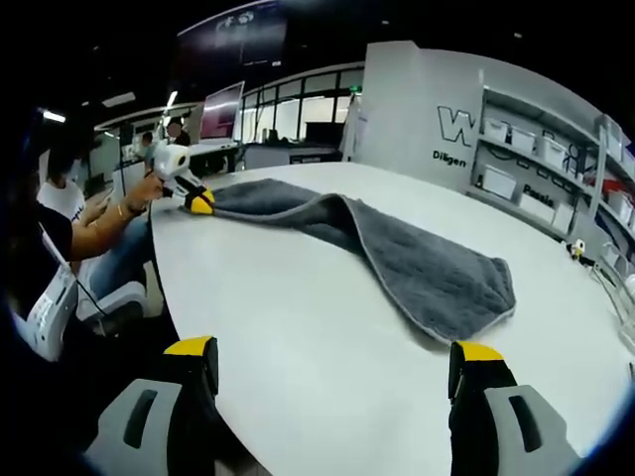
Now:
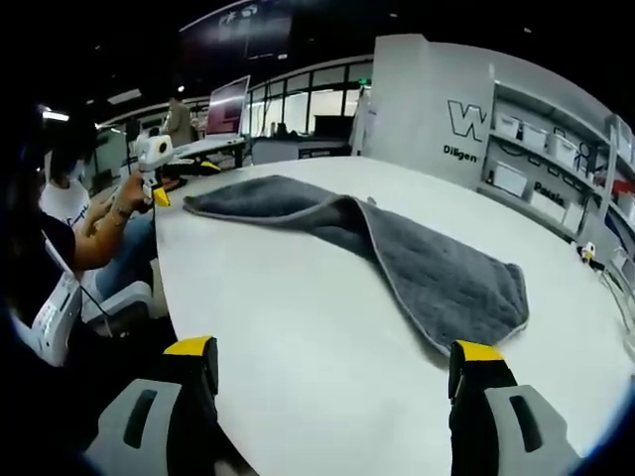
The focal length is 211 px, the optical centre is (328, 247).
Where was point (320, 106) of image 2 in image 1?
[312, 113]
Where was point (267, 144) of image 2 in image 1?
[259, 150]
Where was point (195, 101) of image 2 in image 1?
[188, 106]
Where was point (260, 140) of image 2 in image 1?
[252, 146]
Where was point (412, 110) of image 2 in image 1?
[402, 116]
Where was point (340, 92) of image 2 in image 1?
[331, 99]
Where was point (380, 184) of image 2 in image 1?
[370, 188]
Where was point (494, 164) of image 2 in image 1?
[483, 168]
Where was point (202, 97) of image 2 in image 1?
[194, 103]
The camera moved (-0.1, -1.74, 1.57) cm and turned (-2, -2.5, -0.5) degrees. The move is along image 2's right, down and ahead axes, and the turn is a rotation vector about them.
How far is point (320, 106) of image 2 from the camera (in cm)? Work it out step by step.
In image 1: (312, 113)
Lens distortion: too large to triangulate
Depth ≈ 381.6 cm
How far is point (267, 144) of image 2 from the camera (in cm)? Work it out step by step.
In image 1: (259, 150)
Lens distortion: too large to triangulate
Depth ≈ 259.3 cm
